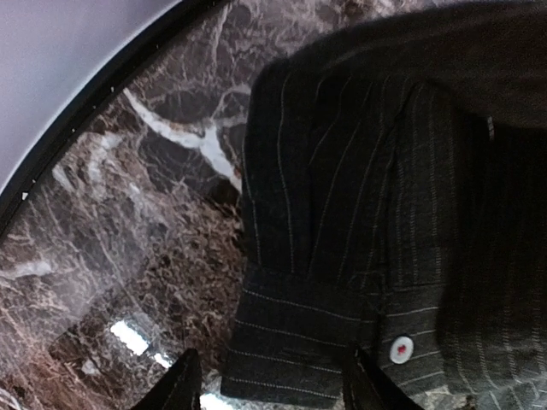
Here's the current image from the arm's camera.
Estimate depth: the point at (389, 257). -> 100 millimeters.
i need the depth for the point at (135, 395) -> 94 millimeters.
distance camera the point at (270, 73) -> 99 millimeters.
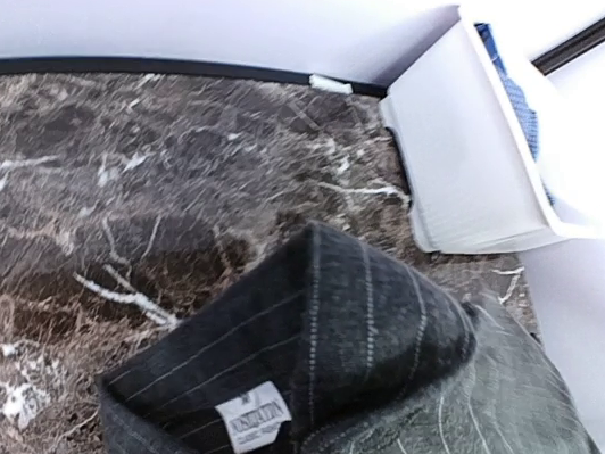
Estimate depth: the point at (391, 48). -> 446 millimeters.
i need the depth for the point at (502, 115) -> 326 millimeters.
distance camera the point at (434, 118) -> 409 millimeters.
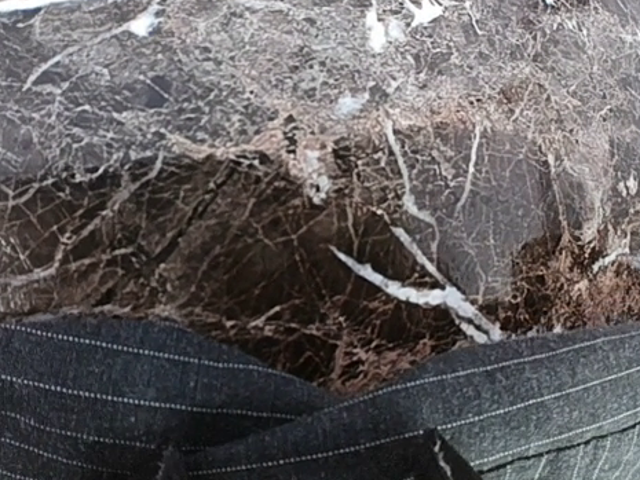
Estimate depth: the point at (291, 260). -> 132 millimeters.
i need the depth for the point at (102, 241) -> 109 millimeters.
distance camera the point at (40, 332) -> 100 millimeters.
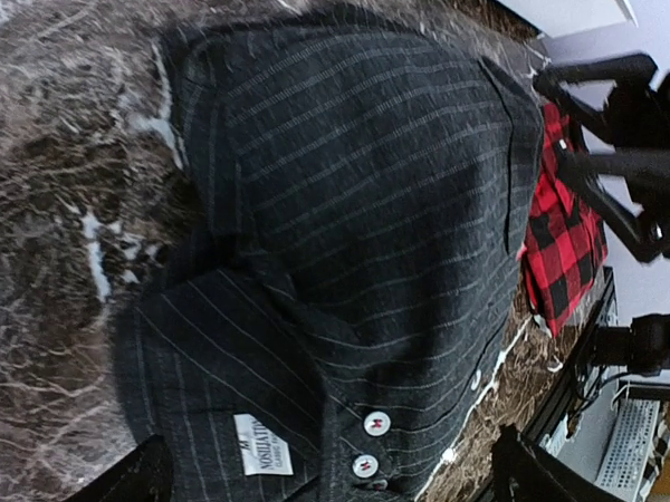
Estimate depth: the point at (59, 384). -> 128 millimeters.
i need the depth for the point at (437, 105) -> 145 millimeters.
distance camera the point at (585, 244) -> 395 millimeters.
